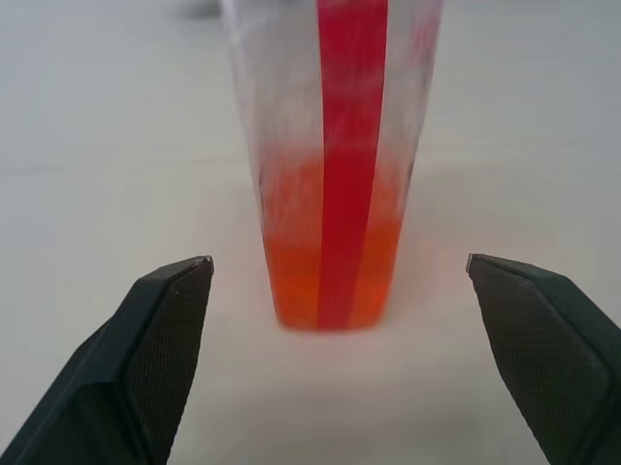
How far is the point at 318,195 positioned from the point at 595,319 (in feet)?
0.209

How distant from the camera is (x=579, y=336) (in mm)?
63

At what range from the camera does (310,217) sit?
10.5 cm

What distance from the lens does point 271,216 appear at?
10.9 centimetres

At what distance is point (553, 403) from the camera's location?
0.225 ft

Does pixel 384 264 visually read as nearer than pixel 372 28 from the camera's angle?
No

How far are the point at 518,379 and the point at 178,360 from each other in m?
0.070

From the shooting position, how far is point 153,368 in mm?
66

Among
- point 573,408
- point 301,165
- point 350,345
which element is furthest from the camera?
point 350,345

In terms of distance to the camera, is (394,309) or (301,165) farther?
(394,309)

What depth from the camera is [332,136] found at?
0.090 metres

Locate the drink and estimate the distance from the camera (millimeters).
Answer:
(330, 282), 121 millimeters

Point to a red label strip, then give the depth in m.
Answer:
[348,116], 0.087 m

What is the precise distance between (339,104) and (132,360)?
65 mm

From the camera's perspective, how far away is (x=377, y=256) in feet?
0.386

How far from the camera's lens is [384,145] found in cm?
9.2

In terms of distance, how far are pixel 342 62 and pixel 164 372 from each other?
7.1cm

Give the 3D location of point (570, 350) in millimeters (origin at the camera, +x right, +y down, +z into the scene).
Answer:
(43, 20, 65)

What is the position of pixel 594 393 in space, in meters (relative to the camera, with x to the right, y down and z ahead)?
(0.044, 0.026, 0.060)
